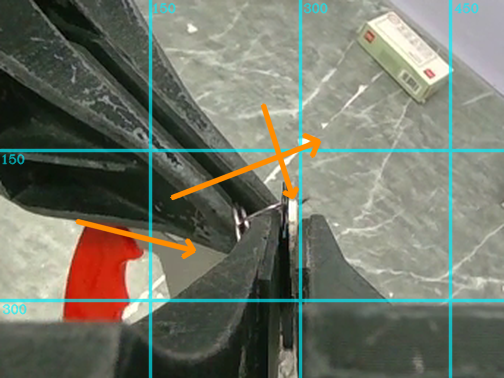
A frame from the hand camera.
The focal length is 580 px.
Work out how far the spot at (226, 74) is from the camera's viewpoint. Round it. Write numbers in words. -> sixty-two centimetres
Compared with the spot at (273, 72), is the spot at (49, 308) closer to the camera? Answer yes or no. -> yes
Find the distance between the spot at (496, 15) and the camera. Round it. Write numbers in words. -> seventy-one centimetres
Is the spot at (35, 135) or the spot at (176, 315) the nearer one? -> the spot at (176, 315)
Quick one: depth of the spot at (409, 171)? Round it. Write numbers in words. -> sixty-three centimetres
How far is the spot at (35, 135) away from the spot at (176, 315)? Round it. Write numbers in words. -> ten centimetres
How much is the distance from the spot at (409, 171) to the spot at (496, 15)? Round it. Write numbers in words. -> twenty-six centimetres
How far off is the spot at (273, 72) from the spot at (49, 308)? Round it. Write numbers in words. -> thirty-three centimetres
